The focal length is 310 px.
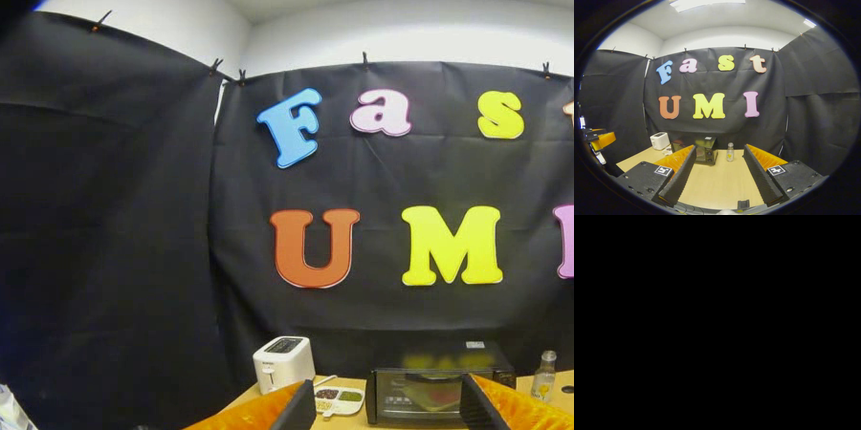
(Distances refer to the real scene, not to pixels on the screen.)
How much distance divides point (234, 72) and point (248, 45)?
0.275 metres

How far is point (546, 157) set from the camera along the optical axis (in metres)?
0.742

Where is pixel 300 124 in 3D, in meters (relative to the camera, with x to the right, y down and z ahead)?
(0.032, -0.374, 1.083)

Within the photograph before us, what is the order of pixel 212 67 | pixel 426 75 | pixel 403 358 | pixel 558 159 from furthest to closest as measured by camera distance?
pixel 212 67 → pixel 426 75 → pixel 558 159 → pixel 403 358

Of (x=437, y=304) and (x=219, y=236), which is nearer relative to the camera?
(x=437, y=304)

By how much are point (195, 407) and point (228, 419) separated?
1.055 metres

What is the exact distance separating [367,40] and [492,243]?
110.8 cm

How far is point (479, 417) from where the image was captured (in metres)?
0.081

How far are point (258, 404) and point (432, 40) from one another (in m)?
1.453

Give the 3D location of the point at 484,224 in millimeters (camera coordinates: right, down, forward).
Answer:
(616, 23, 818)

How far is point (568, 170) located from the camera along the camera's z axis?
0.696 m

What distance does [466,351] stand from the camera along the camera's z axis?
0.538 m

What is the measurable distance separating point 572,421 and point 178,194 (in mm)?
1055

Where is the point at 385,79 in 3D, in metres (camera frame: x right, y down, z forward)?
(0.325, -0.603, 1.033)

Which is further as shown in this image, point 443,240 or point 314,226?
point 314,226

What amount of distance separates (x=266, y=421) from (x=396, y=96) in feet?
3.773

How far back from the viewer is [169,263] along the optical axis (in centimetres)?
92.7

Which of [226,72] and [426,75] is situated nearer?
[426,75]

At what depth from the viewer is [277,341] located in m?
0.831

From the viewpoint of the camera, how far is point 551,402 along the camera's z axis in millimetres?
386

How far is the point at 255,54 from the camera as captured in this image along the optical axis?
1.333 metres

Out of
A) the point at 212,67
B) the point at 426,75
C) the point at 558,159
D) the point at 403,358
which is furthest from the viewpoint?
the point at 212,67

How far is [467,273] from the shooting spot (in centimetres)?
81.0
